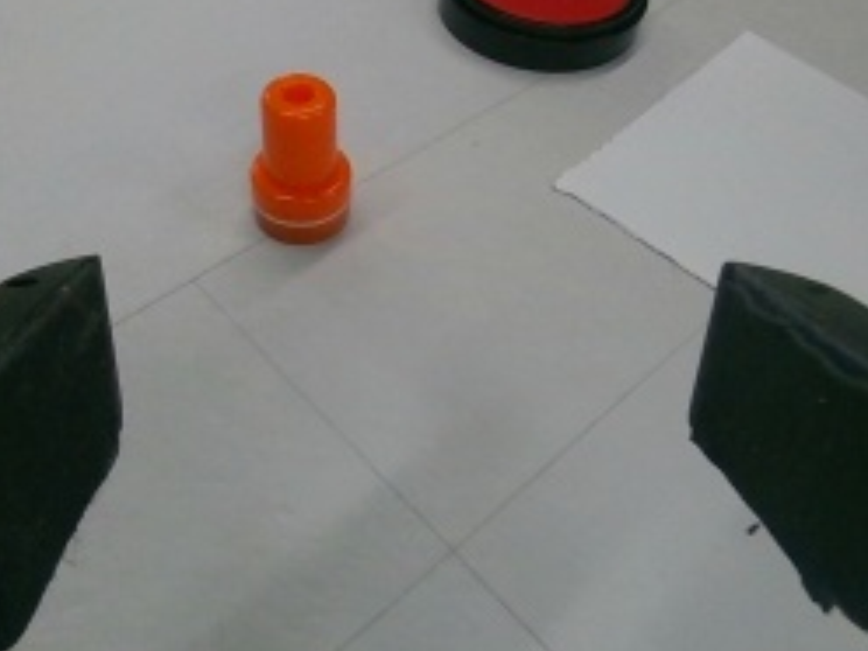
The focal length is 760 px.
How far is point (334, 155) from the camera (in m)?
0.189
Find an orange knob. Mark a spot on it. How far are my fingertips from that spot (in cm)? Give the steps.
Where the fingertips would meet: pixel (390, 341), depth ≈ 10.8 cm
Orange knob: pixel (302, 169), depth ≈ 18.4 cm
Ahead = object depth − fingertip depth = 18.4 − 10.8 = 7.6 cm
Right of the fingertips ≈ -1.8 cm
Down from the fingertips ≈ -4.5 cm
Distance = √(ahead² + right² + down²) = √(7.6² + (-1.8)² + (-4.5)²) = 9.0 cm
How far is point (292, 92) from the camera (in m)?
0.179
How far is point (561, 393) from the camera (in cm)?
17.6
